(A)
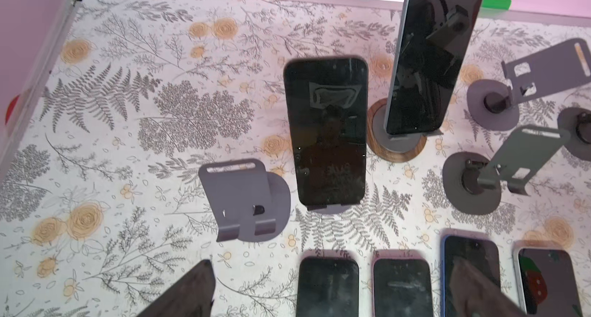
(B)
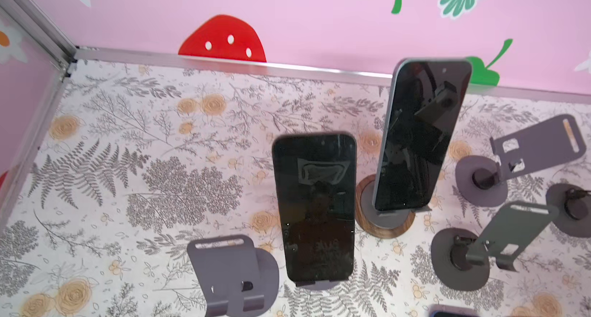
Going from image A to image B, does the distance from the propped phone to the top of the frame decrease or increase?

increase

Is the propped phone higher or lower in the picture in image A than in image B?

higher

